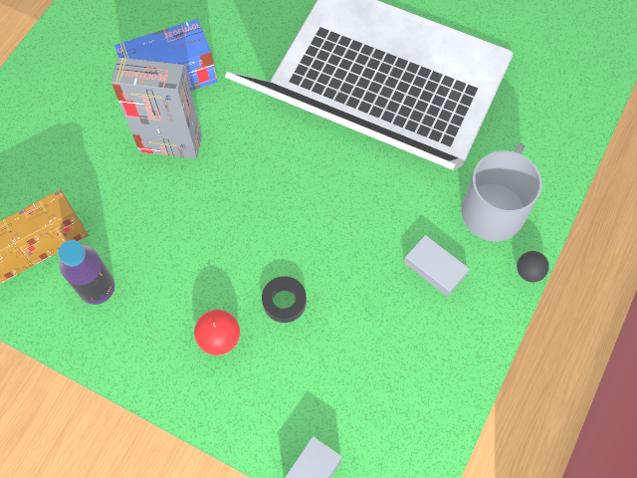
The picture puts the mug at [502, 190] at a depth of 121 cm.
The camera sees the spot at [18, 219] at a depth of 111 cm.
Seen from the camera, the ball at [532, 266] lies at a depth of 112 cm.
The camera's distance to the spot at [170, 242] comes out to 118 cm.
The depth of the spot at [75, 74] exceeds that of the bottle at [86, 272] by 23 cm.
